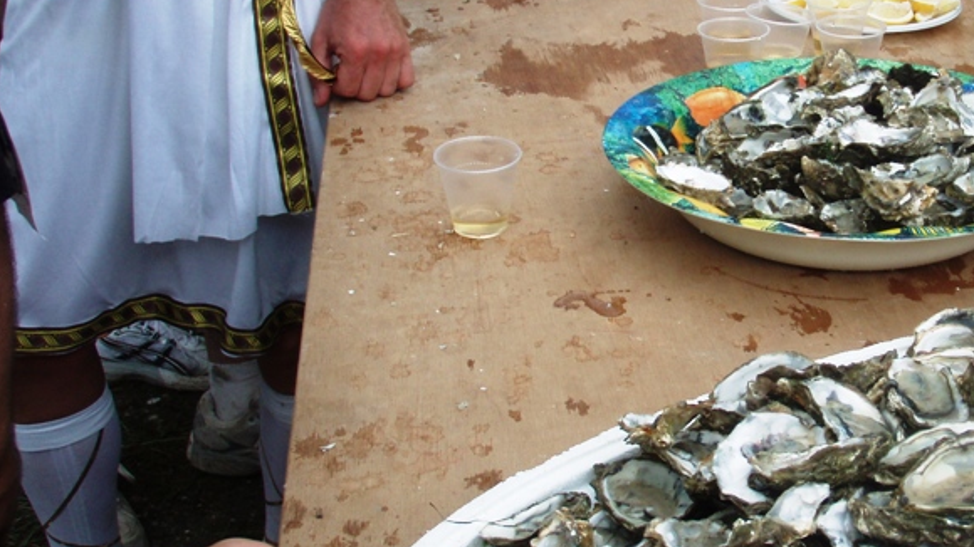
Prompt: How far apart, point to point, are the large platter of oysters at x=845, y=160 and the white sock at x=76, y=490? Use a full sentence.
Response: Between the large platter of oysters at x=845, y=160 and the white sock at x=76, y=490, the distance is 99 centimetres.

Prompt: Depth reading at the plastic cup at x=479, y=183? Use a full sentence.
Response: The scene depth at the plastic cup at x=479, y=183 is 146 centimetres.

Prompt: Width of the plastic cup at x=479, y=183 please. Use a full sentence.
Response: From the image, the width of the plastic cup at x=479, y=183 is estimated at 7 centimetres.

